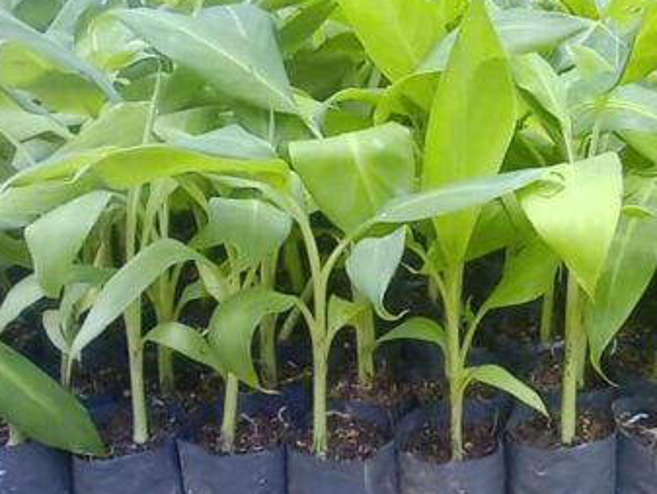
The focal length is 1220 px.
### How far off is the green stem located at [455, 356] from the point at [408, 467]?
125 millimeters

### How far off is the point at [385, 145] from the broad leaf located at [468, 122]?
71 millimeters

### How far off is the point at [258, 477] from the point at [546, 30]?
512 millimeters

### How far from the camera would you say the broad leaf located at [468, 122] is?
1001 millimeters

### What is the depth value of the green stem located at [455, 356]?
1165 millimeters

### Quick one: depth of the point at [546, 30]?
1079 millimeters

